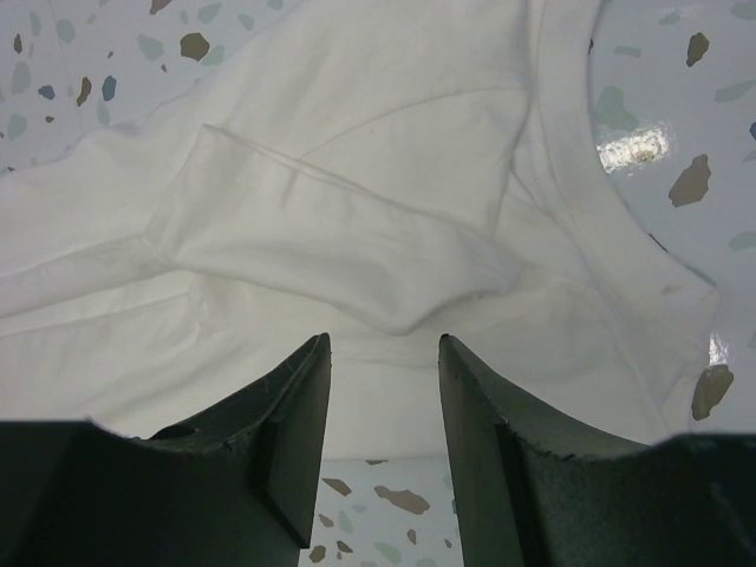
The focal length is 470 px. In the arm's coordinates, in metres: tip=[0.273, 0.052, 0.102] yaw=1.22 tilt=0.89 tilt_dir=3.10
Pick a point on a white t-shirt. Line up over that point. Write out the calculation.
White t-shirt: at (382, 180)
Spot straight below the gripper: (449, 319)
Error right in the picture ≈ -0.033 m
Error up in the picture ≈ 0.071 m
Picture right, in the arm's axes = (cos(yaw), sin(yaw)) = (cos(1.22), sin(1.22)) = (0.344, 0.939)
Picture up, in the arm's axes = (-sin(yaw), cos(yaw)) = (-0.939, 0.344)
Move = error right * picture right + error up * picture up = -0.033 * (0.344, 0.939) + 0.071 * (-0.939, 0.344) = (-0.078, -0.007) m
Target = tip + move = (0.273, 0.052) + (-0.078, -0.007) = (0.195, 0.045) m
Distance to move = sqrt((-0.078)^2 + (-0.007)^2) = 0.078 m
Already lined up (within 0.02 m)? 0.078 >= 0.02, so no
